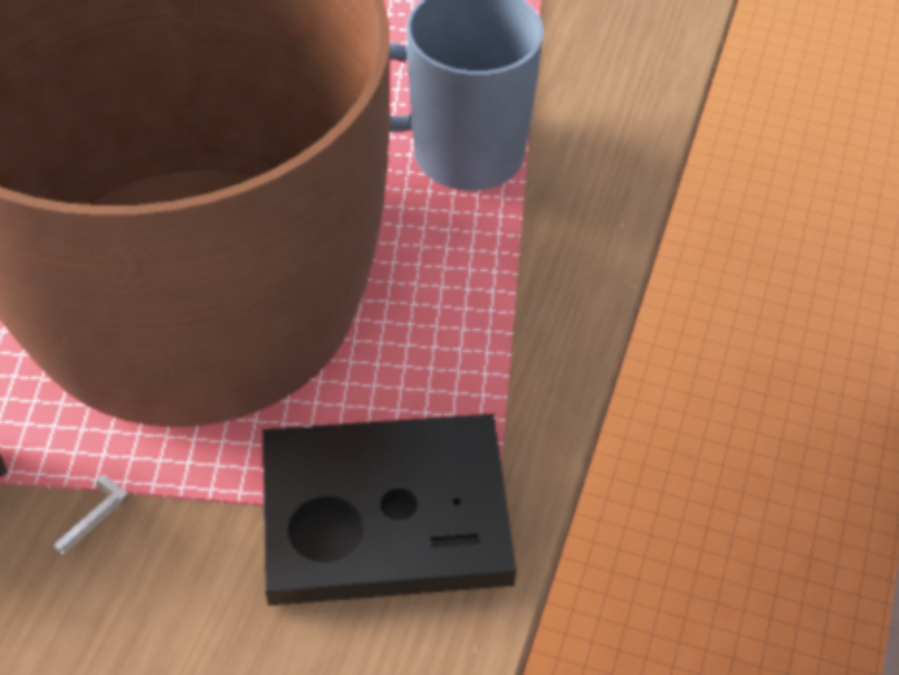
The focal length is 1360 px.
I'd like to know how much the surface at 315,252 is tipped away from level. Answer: 87°
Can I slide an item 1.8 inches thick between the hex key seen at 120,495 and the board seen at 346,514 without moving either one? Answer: Yes
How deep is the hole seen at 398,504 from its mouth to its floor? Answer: 0.4 inches
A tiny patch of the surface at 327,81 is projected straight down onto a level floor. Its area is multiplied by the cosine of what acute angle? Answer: 85°
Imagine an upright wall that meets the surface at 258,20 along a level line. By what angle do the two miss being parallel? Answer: 3°
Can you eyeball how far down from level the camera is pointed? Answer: 52°
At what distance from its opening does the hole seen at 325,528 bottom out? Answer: 0.5 inches
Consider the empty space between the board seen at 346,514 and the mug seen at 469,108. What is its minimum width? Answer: 6.5 inches
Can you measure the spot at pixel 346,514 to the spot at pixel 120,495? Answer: 4.3 inches
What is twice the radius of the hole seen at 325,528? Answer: 1.4 inches
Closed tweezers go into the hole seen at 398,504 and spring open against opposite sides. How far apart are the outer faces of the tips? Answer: 0.7 inches
